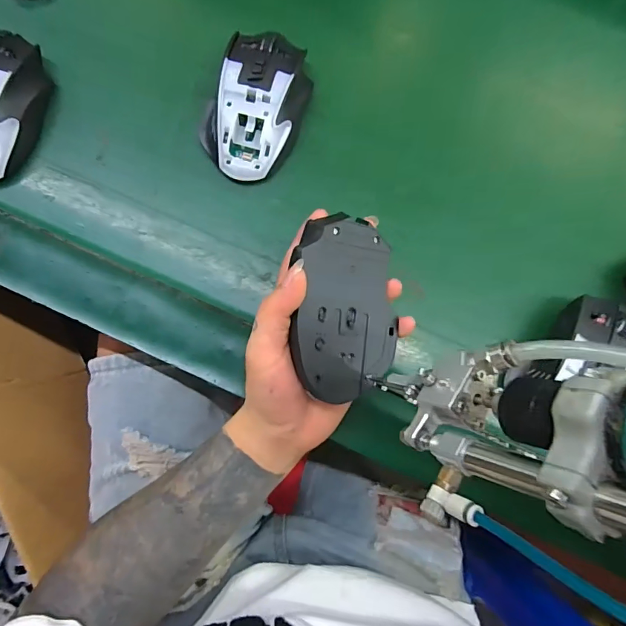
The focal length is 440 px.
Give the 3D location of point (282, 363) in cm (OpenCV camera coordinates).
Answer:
(-2.1, 3.1, 26.2)

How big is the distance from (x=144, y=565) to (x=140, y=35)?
0.421 m

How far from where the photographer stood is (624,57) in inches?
16.98

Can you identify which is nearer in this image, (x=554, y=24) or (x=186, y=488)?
(x=186, y=488)

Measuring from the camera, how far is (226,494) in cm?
29.2

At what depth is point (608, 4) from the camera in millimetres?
426

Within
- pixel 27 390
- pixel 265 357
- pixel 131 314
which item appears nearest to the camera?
pixel 265 357

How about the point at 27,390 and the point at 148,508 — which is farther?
the point at 27,390

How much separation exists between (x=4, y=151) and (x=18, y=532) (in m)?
0.380

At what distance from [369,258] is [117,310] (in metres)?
0.189

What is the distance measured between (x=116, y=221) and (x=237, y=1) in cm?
24.0

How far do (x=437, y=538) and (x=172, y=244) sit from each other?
383 millimetres

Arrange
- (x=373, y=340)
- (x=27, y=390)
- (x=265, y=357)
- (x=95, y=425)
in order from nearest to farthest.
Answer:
(x=265, y=357), (x=373, y=340), (x=95, y=425), (x=27, y=390)

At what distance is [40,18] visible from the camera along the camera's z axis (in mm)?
350

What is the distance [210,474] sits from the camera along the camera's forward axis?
0.288 m

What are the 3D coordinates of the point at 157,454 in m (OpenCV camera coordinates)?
(-0.143, 0.127, 0.377)

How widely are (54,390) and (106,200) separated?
30.1 centimetres

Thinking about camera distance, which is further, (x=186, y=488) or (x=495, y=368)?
(x=186, y=488)

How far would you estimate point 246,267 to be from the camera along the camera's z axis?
0.342 m

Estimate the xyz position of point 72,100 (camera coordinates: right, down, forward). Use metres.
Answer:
(-0.201, -0.174, 0.346)

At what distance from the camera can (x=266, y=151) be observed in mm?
337

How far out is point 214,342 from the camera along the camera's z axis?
0.328m

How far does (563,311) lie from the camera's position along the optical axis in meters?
0.363
